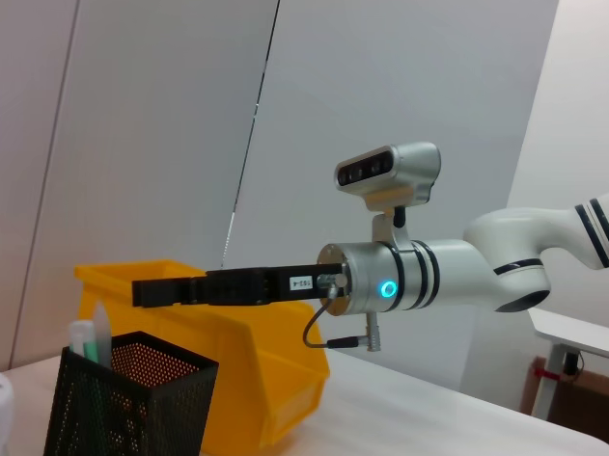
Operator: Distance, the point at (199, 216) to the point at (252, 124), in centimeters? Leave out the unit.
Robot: 17.2
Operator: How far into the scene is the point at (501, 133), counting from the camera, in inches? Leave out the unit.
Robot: 31.0
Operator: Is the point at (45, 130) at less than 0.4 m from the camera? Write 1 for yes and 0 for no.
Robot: 0
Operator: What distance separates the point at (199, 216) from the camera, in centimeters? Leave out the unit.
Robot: 82.2
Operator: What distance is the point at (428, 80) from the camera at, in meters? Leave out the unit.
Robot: 0.810
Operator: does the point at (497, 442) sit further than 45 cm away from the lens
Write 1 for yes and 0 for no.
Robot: 1
